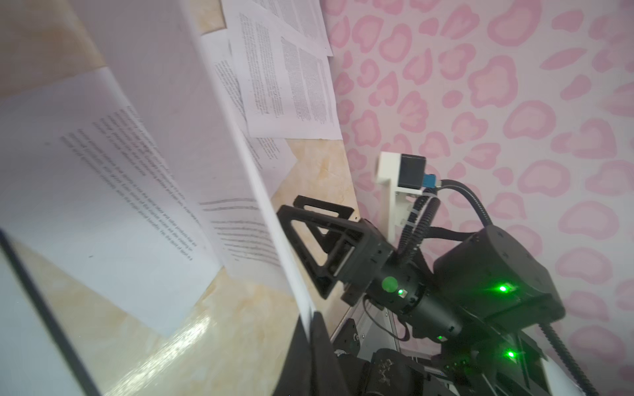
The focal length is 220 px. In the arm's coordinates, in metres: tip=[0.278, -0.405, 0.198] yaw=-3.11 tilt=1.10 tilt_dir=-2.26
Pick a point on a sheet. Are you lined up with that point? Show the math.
Sheet: pixel (93, 202)
Going straight down, the gripper lands at: (144, 293)
Gap right in the picture ≈ -0.048 m
Gap up in the picture ≈ 0.071 m
Picture right, in the arm's axes = (cos(yaw), sin(yaw)) = (cos(-3.11), sin(-3.11)) = (-1.000, -0.032)
Picture up, in the arm's axes = (-sin(yaw), cos(yaw)) = (0.032, -1.000)
Move = gap right × picture right + gap up × picture up = -0.048 × (-1.000, -0.032) + 0.071 × (0.032, -1.000) = (0.050, -0.069) m
Goal = tip + move = (0.278, -0.405) + (0.050, -0.069) = (0.328, -0.474) m
Length of the move = √(0.050² + (-0.069)²) = 0.085 m
Lined up (within 0.02 m)? 0.085 ≥ 0.02, so no
